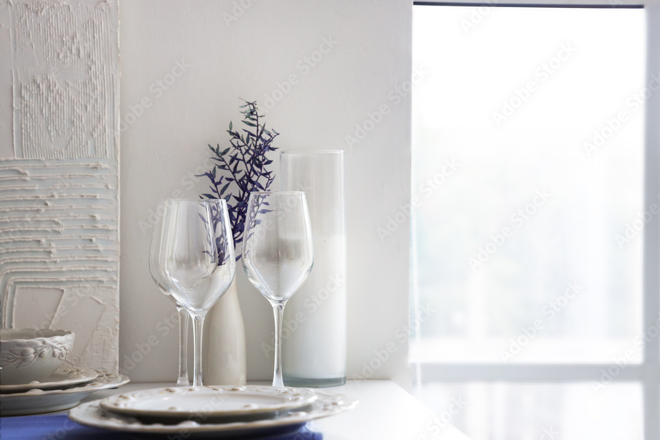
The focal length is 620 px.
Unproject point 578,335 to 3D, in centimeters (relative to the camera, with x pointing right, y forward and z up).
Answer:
(54, 133, -25)

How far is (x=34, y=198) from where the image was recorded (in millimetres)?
949

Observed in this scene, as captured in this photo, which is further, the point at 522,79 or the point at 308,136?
the point at 522,79

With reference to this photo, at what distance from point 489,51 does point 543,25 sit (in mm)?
122

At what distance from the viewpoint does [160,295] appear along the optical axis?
0.98m

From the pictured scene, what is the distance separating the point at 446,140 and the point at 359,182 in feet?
1.51

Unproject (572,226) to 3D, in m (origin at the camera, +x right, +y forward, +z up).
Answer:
(0.54, 1.37, -0.01)

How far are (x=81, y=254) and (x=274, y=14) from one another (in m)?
0.49

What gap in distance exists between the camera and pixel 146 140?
3.25 ft

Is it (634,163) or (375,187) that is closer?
(375,187)

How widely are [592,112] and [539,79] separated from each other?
0.14 m

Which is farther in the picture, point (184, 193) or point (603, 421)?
point (603, 421)

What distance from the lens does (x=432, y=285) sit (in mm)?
1412

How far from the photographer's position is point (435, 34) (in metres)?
1.32

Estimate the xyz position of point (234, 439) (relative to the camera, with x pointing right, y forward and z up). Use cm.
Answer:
(-9, 58, -21)

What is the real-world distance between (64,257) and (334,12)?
0.58 meters

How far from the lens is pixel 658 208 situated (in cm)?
125

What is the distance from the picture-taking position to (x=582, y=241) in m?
1.37

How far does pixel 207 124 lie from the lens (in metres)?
1.00

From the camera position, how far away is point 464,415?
1305mm

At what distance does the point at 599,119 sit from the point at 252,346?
3.02 feet
